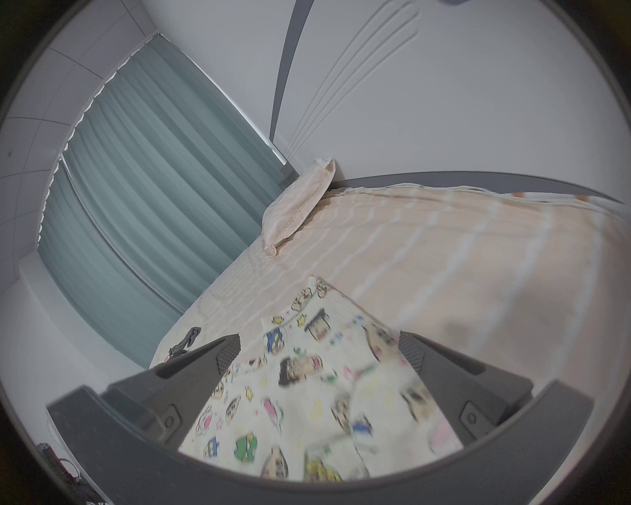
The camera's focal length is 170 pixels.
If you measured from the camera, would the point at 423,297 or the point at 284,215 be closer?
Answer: the point at 423,297
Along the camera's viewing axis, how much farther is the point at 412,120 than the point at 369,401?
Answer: 0.106 meters
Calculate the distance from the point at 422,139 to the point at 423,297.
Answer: 0.263 meters
